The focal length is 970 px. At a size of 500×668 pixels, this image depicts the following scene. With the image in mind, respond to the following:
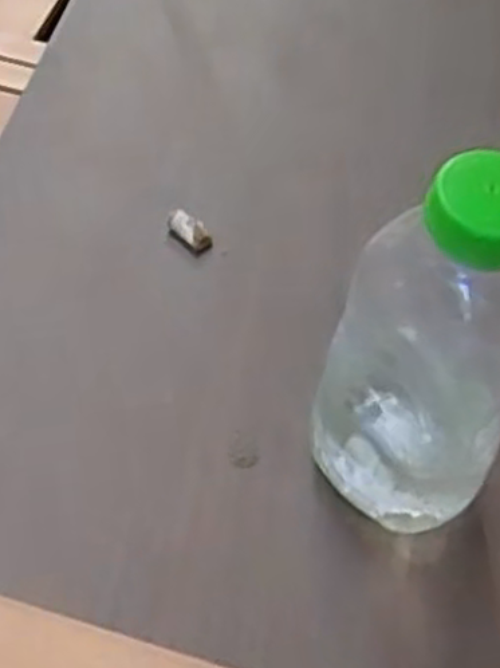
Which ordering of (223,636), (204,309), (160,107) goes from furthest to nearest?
1. (160,107)
2. (204,309)
3. (223,636)

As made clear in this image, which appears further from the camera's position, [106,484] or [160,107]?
[160,107]

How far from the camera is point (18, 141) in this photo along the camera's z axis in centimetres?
61.6

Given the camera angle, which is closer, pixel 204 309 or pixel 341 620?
pixel 341 620

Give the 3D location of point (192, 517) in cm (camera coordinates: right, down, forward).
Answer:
(-3.0, 9.1, 50.4)

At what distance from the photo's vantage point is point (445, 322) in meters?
0.430

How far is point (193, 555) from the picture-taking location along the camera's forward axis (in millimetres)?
495

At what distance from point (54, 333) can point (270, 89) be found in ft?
0.757

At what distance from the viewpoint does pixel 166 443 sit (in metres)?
0.523

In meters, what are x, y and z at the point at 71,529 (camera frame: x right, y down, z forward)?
(-0.091, 0.098, 0.500)

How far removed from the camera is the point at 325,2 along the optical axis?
2.303 feet

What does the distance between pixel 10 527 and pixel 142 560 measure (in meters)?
0.069

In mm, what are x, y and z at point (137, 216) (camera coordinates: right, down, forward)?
(-69, -73, 592)

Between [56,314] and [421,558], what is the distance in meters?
0.236

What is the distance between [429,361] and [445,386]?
0.043ft

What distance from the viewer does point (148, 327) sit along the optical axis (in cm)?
55.8

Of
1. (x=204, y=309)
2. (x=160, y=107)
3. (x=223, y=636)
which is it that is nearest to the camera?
(x=223, y=636)

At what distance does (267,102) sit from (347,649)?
0.348 metres

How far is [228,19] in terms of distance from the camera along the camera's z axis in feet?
2.252

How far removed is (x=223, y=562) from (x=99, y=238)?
0.208m

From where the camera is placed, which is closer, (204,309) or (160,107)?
(204,309)

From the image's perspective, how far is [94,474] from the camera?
0.513 m

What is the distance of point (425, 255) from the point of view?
16.52 inches
